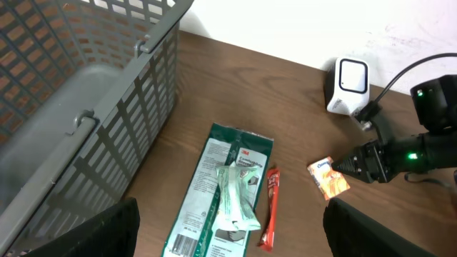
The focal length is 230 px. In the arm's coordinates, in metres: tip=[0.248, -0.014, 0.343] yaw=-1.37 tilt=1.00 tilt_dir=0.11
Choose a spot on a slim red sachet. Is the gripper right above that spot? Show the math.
Slim red sachet: pixel (265, 243)
Going straight down, the gripper lands at: (197, 252)
Error right in the image ≈ 0.117 m
Error up in the image ≈ 0.016 m
Image right, in the arm's axes = (cos(yaw), sin(yaw)) = (cos(-1.37), sin(-1.37)) = (0.199, -0.980)
Image up, in the arm's axes = (-sin(yaw), cos(yaw)) = (0.980, 0.199)
Move = error right · image right + error up · image up = 0.117 · (0.199, -0.980) + 0.016 · (0.980, 0.199) = (0.039, -0.111) m
New position = tip + move = (0.248, -0.014) + (0.039, -0.111) = (0.287, -0.125) m
Length of the move = √(0.039² + (-0.111)²) = 0.118 m
Lined up (within 0.02 m)? 0.118 ≥ 0.02, so no
